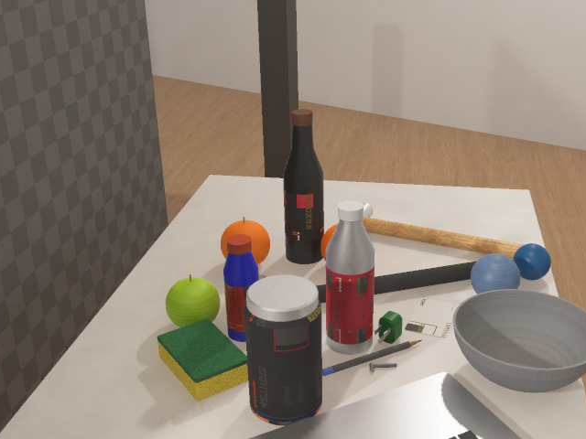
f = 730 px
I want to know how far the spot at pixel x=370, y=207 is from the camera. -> 124.4 centimeters.
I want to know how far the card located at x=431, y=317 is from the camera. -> 96.0 centimeters.
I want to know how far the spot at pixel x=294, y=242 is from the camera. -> 109.8 centimeters.
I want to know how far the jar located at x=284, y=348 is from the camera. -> 72.9 centimeters.
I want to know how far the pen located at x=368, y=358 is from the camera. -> 87.2 centimeters.
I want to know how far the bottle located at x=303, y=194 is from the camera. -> 106.0 centimeters.
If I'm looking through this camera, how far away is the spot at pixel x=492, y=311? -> 89.9 centimeters.
